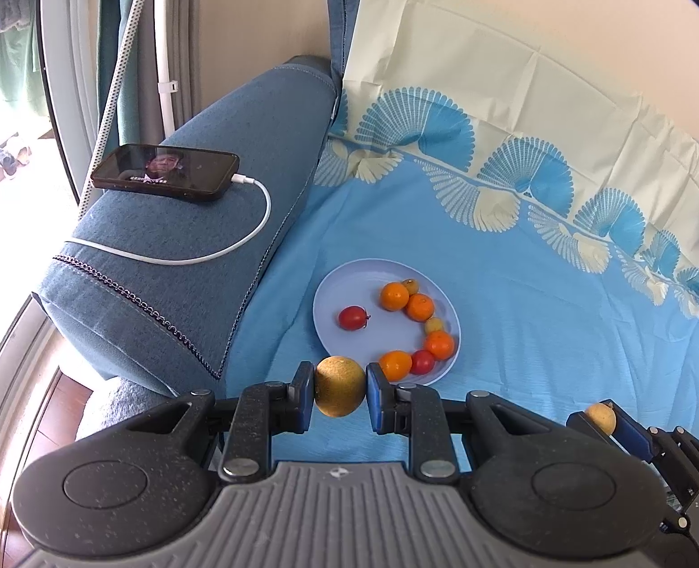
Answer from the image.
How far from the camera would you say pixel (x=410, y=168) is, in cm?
61.0
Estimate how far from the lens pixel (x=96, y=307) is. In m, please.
0.191
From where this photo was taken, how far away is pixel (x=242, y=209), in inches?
12.1
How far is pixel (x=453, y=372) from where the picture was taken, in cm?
39.8
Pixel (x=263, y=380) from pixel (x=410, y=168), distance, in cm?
47.3
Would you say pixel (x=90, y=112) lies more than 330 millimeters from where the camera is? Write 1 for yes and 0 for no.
1
